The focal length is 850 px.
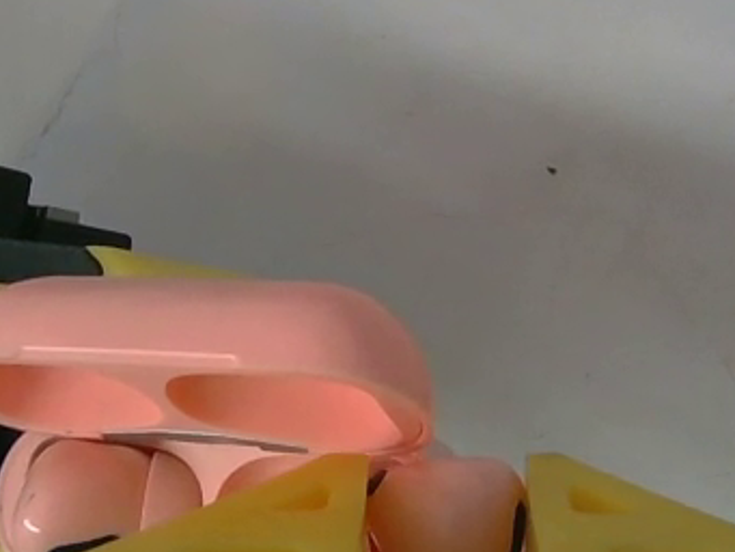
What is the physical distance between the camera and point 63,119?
454mm

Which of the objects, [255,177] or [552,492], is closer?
[552,492]

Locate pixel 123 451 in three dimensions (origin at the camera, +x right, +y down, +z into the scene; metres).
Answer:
(-0.029, 0.021, 0.107)

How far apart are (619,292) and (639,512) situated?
171 mm

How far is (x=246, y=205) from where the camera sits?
34.5 cm

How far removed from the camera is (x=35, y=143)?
0.46 m

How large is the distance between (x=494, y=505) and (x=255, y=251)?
0.835ft

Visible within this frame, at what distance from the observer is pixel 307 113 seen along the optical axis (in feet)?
1.13

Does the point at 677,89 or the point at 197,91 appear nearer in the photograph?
the point at 677,89

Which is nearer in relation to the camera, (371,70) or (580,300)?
(580,300)

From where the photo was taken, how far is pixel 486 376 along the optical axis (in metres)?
0.26

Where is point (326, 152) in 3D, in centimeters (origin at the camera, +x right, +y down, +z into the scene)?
(-1.6, -4.9, 33.0)

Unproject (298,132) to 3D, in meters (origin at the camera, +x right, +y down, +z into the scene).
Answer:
(-0.028, -0.059, 0.344)

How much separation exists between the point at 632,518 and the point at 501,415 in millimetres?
175

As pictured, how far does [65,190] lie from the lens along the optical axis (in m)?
0.42

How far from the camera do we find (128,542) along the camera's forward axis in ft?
0.25

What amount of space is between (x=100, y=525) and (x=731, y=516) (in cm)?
15.9

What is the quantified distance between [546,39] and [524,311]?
0.10 metres

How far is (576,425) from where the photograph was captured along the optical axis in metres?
0.23

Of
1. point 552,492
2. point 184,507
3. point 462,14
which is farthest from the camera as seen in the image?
point 462,14

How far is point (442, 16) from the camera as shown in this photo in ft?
1.05

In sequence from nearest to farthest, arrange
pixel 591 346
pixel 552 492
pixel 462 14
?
1. pixel 552 492
2. pixel 591 346
3. pixel 462 14

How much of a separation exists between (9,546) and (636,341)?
17.2cm
